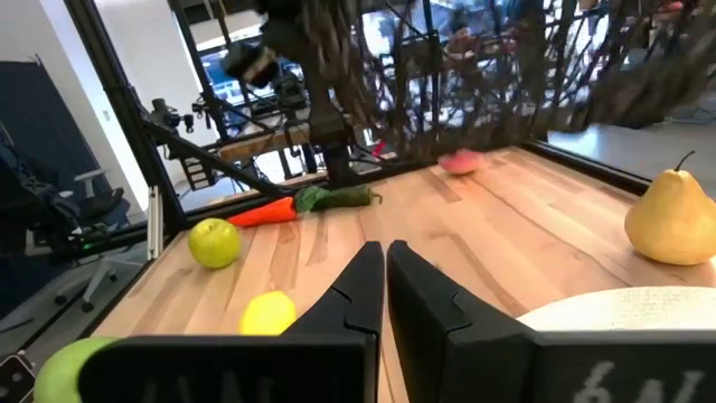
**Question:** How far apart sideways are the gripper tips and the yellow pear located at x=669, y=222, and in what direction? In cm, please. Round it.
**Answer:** Right by 27 centimeters

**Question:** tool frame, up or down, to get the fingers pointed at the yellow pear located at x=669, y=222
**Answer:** Down

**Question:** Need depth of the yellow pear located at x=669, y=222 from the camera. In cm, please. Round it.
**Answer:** 33 centimeters

